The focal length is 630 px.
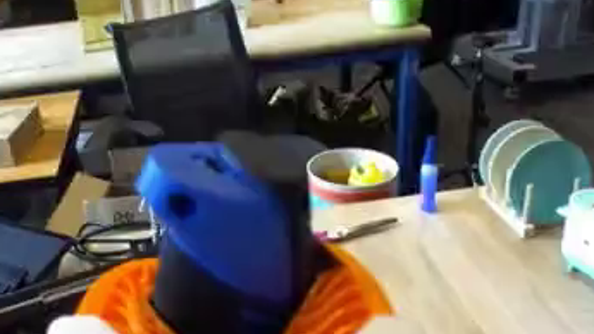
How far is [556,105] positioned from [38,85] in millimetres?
2515

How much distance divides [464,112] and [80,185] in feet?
7.620

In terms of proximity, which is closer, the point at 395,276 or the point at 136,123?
the point at 395,276

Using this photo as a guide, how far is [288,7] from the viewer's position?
2.375 meters

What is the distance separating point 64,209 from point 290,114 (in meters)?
1.407

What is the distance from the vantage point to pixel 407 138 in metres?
2.105

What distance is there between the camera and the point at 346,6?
2.357m

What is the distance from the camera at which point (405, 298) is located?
0.791m

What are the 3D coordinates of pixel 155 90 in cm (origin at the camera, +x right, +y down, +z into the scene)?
(-41.4, -22.4, 183.1)

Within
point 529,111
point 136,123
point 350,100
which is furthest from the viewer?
point 529,111

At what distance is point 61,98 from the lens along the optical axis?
5.441ft

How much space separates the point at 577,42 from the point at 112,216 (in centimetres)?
343.3

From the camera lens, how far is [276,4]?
2.443 meters

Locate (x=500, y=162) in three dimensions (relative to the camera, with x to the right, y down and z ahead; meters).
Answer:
(0.290, -0.005, 0.949)

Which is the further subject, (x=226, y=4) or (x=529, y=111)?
(x=529, y=111)

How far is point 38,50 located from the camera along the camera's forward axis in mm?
2065

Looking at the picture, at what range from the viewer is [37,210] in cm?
127.5

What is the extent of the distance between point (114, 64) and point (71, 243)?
1.221 meters

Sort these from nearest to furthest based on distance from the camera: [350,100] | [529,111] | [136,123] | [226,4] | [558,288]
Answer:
[558,288], [136,123], [226,4], [350,100], [529,111]

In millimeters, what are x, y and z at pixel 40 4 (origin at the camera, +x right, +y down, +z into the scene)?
(-1628, -1035, 3929)

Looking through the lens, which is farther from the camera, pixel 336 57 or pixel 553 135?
pixel 336 57

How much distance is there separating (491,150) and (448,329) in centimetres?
33.0

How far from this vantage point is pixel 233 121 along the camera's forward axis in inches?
75.41
